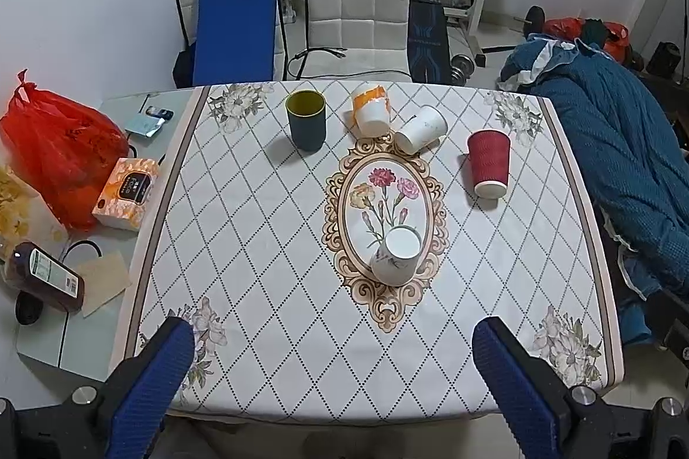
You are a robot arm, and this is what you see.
**Question:** Tell me how wide the dark green cup at pixel (304, 105) is. I need it in centimetres. Tell me briefly.
**Answer:** Close to 6 centimetres.

**Question:** Where along the depth axis is the red cup at pixel (489, 147), counting from the camera in centimetres? Answer in a sentence.
**Answer:** The depth is 60 centimetres.

**Question:** How long is the dark green cup at pixel (304, 105), measured along its longest visible side in centimetres? Answer in a sentence.
**Answer:** I'd guess 12 centimetres.

**Question:** Checking: how far is the dark green cup at pixel (304, 105) from the red cup at pixel (489, 147) in centimetres? Answer in a sentence.
**Answer:** It's about 35 centimetres.

**Question:** Camera-to-dark green cup at pixel (304, 105) range in centimetres? Answer in a sentence.
**Answer:** It's about 65 centimetres away.

